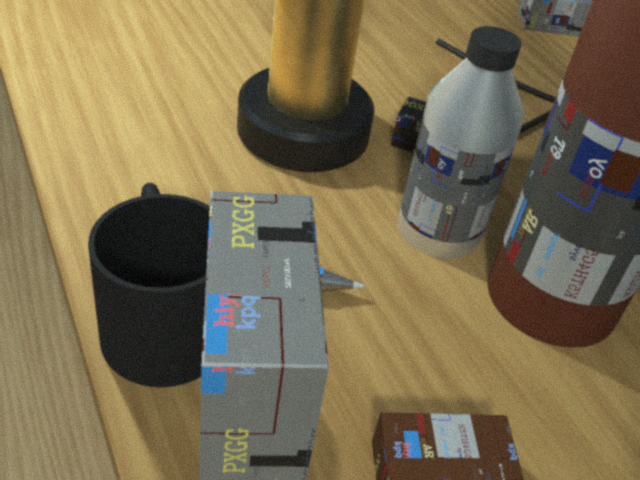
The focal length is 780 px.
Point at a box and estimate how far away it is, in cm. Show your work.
Location: (261, 338)
Edges: (203, 335), (325, 337)
Span in pixels = √((325 − 203)² + (337 − 335)²) = 122 px
Physical span ≈ 3.9 cm
Distance from the camera = focal length × physical span / span in pixels = 780 × 3.9 / 122 = 24.9 cm
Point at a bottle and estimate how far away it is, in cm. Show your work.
Location: (463, 148)
Edges: (427, 254), (502, 29)
Span in pixels = √((502 − 427)² + (254 − 29)²) = 237 px
Physical span ≈ 15.7 cm
Distance from the camera = focal length × physical span / span in pixels = 780 × 15.7 / 237 = 51.7 cm
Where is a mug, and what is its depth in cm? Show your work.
Location: (156, 256)
Edges: (140, 384), (151, 183)
Span in pixels = √((151 − 140)² + (384 − 183)²) = 201 px
Physical span ≈ 11.4 cm
Distance from the camera = focal length × physical span / span in pixels = 780 × 11.4 / 201 = 44.2 cm
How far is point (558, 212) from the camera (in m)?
0.433
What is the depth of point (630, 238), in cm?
42.4
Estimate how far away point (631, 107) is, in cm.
37.6
